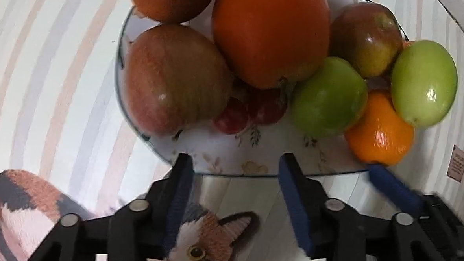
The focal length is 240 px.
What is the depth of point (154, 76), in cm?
11.0
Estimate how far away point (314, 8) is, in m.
0.123
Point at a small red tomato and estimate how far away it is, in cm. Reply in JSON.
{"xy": [231, 121], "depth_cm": 16.1}
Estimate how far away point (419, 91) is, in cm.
11.7
